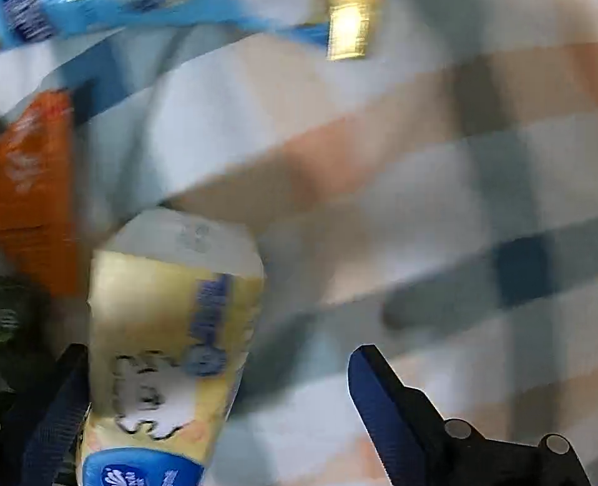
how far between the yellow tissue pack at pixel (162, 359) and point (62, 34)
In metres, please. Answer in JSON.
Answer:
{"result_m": 0.135}
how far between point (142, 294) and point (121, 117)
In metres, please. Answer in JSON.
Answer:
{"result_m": 0.083}
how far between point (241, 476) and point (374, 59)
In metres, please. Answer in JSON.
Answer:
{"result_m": 0.184}
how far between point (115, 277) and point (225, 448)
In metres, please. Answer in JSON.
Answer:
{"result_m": 0.112}
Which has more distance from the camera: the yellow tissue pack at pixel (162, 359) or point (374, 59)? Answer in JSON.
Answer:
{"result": "point (374, 59)"}
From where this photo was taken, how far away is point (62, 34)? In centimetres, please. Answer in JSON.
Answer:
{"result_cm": 12.0}
